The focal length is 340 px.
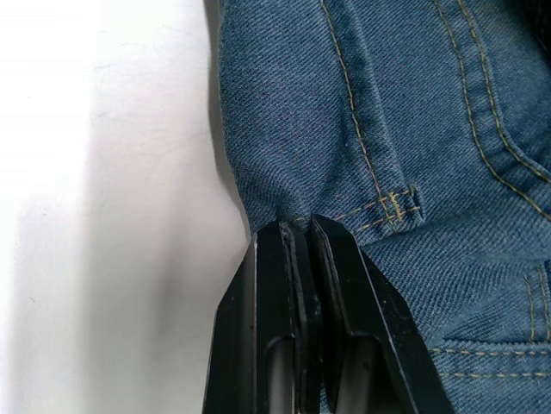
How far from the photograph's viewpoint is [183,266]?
108 mm

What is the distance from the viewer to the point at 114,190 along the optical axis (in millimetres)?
106

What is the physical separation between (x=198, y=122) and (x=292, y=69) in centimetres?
3.7

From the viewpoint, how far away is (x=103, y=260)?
0.10m

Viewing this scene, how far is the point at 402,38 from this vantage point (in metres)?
0.11

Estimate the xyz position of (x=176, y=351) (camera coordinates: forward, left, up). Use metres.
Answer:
(0.104, 0.030, -0.045)

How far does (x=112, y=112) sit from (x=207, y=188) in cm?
4.0

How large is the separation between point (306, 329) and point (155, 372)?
6.7 cm

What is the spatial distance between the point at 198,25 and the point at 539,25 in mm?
120

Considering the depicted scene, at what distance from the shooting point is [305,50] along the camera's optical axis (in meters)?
0.10

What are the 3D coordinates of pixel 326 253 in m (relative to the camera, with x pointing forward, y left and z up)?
(0.072, -0.011, -0.010)

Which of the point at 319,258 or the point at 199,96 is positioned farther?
the point at 199,96

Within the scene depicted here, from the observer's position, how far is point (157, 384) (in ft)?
0.34

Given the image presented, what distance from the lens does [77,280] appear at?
10.2 cm

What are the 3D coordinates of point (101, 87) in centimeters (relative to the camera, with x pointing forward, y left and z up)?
(11.0, 5.7, 3.9)

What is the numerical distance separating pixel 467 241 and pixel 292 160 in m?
0.05

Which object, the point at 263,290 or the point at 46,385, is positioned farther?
the point at 46,385

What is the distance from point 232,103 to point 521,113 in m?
0.10

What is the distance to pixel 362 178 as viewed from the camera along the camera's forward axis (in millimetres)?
99

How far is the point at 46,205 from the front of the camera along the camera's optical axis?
0.341ft

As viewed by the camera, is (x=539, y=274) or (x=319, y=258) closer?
(x=319, y=258)
